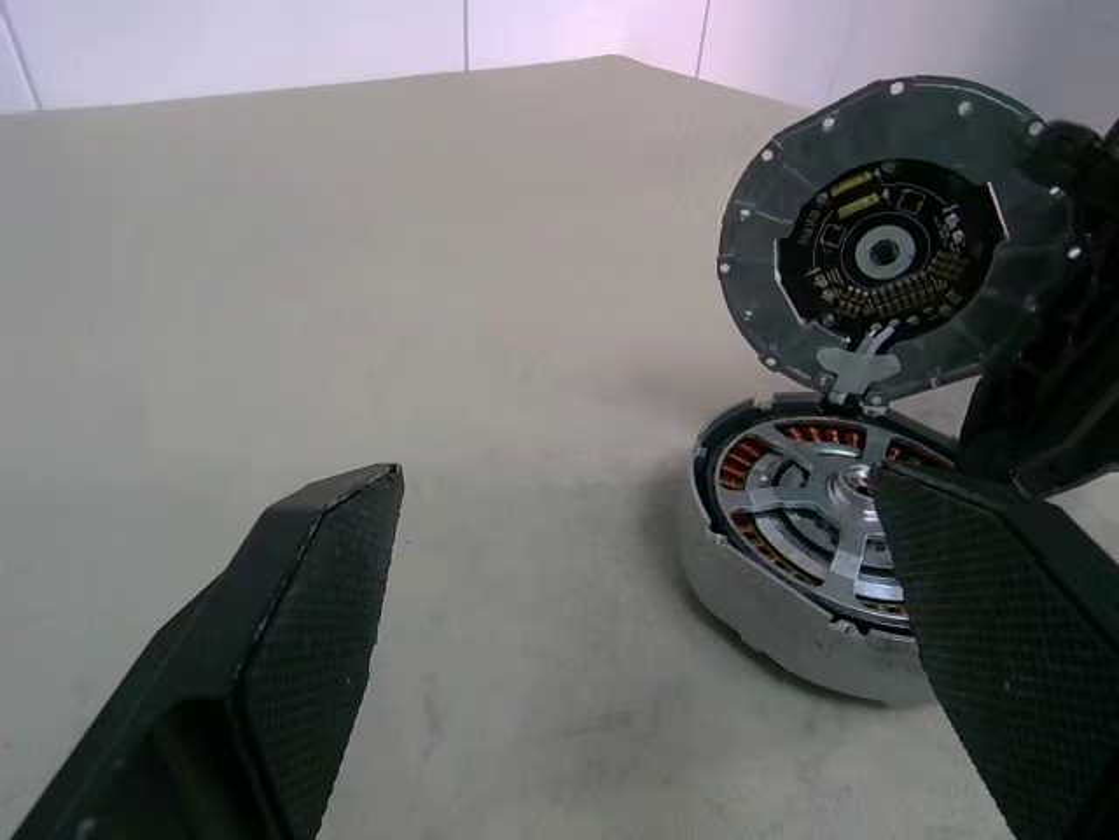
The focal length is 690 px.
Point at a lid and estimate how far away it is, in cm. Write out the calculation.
Location: (887, 244)
Endpoints: (846, 98), (942, 381)
Apparent size = √((942 - 846)² + (381 - 98)²) = 299 px
Physical size ≈ 7.7 cm
Depth = focal length · physical size / apparent size = 690 · 7.7 / 299 = 17.8 cm
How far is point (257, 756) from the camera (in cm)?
6.0
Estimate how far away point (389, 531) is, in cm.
9.8
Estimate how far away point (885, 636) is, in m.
0.152
